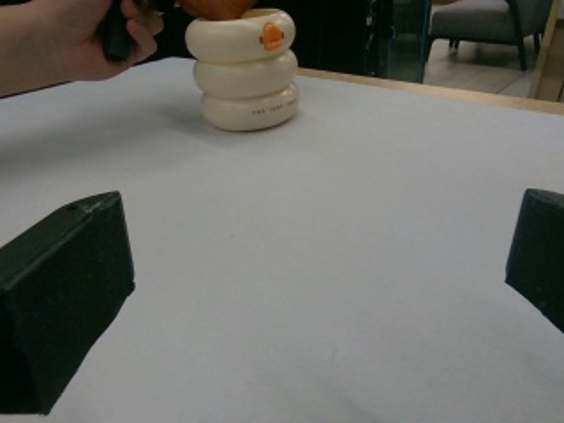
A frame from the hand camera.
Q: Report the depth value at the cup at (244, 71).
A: Around 34.8 centimeters.
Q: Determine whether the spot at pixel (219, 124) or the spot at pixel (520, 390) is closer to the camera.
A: The spot at pixel (520, 390).
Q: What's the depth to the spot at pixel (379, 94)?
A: Around 44.9 centimeters.
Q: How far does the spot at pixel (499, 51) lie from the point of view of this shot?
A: Around 334.9 centimeters.
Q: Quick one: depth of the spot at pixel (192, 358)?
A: Around 16.8 centimeters.
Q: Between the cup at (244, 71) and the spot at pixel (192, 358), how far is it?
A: Around 26.3 centimeters.
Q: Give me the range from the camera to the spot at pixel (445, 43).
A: Around 376.3 centimeters.
